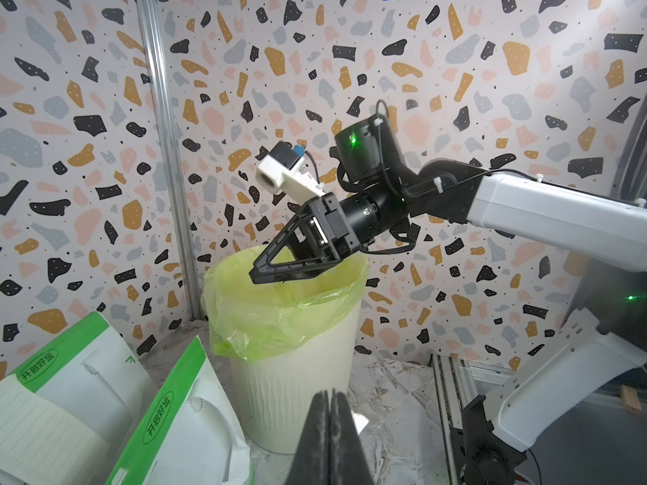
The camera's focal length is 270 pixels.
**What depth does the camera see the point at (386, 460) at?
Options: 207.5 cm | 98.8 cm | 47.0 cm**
47.0 cm

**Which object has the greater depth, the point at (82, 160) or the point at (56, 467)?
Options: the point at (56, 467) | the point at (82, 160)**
the point at (82, 160)

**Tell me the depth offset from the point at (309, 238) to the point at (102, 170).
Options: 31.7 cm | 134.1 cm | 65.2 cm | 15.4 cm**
31.7 cm

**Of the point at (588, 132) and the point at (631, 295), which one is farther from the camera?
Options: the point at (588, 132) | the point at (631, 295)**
the point at (588, 132)

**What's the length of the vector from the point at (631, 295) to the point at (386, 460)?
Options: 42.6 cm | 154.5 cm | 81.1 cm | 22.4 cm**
42.6 cm

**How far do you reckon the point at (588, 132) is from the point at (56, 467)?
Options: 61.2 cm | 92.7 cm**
92.7 cm

